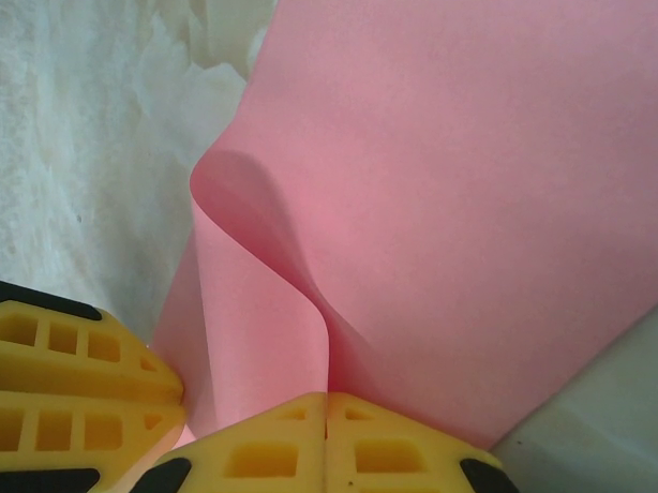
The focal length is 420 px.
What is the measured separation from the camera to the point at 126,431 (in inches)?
4.43

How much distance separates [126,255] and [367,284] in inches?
4.45

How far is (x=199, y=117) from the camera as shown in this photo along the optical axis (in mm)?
124

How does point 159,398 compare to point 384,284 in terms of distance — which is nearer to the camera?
point 384,284

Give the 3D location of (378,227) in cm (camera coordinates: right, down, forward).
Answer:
(1.0, -0.4, 8.4)

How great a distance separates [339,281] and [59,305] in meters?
0.10

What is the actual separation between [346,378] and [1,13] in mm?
312

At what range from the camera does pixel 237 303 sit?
0.11 metres

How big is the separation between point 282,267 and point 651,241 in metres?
0.07

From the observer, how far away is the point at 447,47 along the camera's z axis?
0.07 meters

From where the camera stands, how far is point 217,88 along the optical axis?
11.7cm

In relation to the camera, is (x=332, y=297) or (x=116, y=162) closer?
(x=332, y=297)

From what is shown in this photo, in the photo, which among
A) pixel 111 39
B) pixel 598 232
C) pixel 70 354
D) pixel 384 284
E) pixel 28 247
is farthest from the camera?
pixel 28 247

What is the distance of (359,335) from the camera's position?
0.288ft

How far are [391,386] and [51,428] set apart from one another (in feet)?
0.28

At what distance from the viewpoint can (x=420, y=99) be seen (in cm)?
7.7

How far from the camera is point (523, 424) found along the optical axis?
0.224 ft

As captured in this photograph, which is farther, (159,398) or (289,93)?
(159,398)

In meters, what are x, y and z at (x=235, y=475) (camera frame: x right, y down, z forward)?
(-0.015, 0.036, 0.065)

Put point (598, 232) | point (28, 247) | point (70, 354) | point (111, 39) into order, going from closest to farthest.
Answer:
point (598, 232)
point (70, 354)
point (111, 39)
point (28, 247)

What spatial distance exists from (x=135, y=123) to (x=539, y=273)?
0.14 metres

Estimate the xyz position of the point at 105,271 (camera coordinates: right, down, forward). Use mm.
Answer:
(-94, 11, 175)

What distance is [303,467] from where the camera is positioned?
0.199 ft
